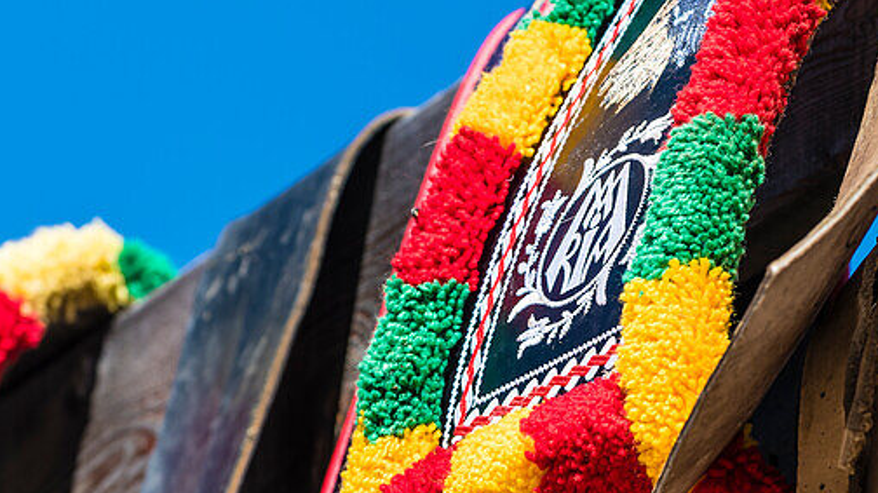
how far is it pixel (737, 40) to pixel (309, 255)
[A] 0.7 m [B] 1.2 m
Answer:
[A] 0.7 m
how far is it the green pompom near (702, 194) to pixel (63, 326)
[A] 1.1 m [B] 0.5 m [C] 4.4 m [D] 2.2 m
Answer:
[A] 1.1 m
how far is it pixel (124, 455) to the yellow pompom near (669, 351)
[A] 1.7 m [B] 1.0 m
Answer:
[B] 1.0 m
Quick one: depth of the green pompom near (702, 194)?
[A] 5.3 m [B] 1.4 m [C] 10.5 m [D] 2.7 m
Answer:
[B] 1.4 m
